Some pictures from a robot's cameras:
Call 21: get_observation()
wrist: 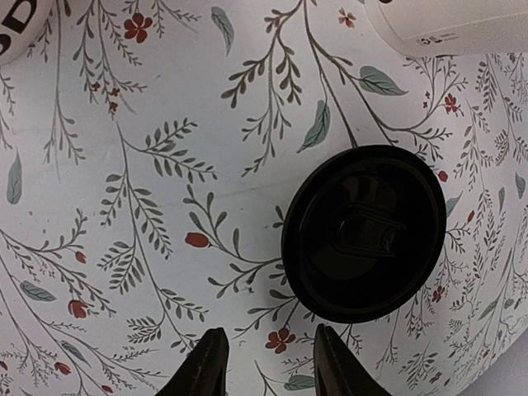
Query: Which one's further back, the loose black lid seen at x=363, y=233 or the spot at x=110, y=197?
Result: In this photo, of the loose black lid seen at x=363, y=233 and the spot at x=110, y=197, the more distant one is the loose black lid seen at x=363, y=233.
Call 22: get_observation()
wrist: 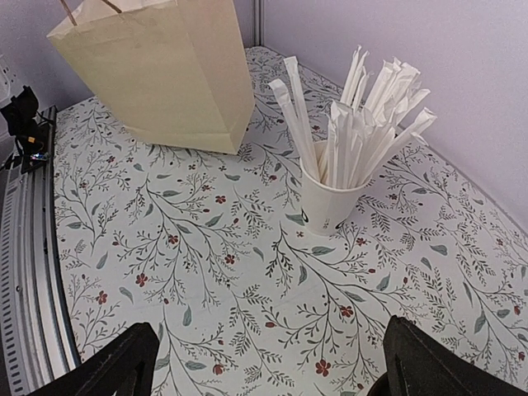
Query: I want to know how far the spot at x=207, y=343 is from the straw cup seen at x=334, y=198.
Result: A string stretched from the spot at x=207, y=343 to the straw cup seen at x=334, y=198 would measure 22 centimeters.
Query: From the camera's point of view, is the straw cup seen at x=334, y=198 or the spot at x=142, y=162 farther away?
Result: From the camera's viewpoint, the farther of the spot at x=142, y=162 and the straw cup seen at x=334, y=198 is the spot at x=142, y=162.
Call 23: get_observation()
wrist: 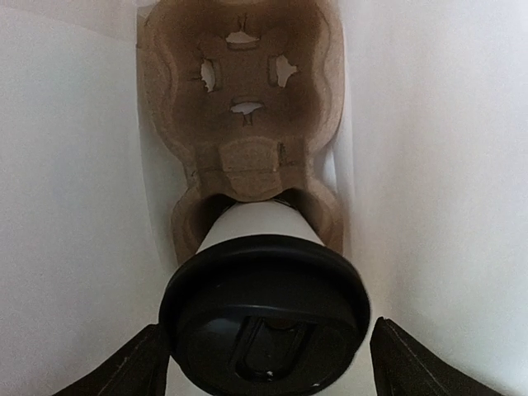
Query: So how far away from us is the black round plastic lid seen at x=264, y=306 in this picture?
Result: The distance from the camera to the black round plastic lid seen at x=264, y=306 is 7 centimeters.
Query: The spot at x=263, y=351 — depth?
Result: The camera depth at the spot at x=263, y=351 is 8 centimeters.
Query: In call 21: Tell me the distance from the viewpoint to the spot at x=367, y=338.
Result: The z-distance from the camera to the spot at x=367, y=338 is 17 centimeters.
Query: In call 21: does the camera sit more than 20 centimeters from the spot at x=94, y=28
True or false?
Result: false
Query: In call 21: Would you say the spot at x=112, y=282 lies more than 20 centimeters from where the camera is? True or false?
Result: false
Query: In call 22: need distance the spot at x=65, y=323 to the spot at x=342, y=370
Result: A straight line from the spot at x=65, y=323 to the spot at x=342, y=370 would be 36 centimeters long.
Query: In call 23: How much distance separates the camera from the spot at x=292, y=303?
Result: Measured from the camera, the spot at x=292, y=303 is 7 centimeters away.
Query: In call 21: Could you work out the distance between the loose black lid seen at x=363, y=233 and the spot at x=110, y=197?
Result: The segment joining the loose black lid seen at x=363, y=233 and the spot at x=110, y=197 has a length of 13 centimeters.
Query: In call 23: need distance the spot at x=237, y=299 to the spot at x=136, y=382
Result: A string stretched from the spot at x=237, y=299 to the spot at x=136, y=382 would measure 5 centimeters.
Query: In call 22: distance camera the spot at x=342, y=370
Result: Along the camera's viewing axis, the spot at x=342, y=370 is 26 centimeters out.
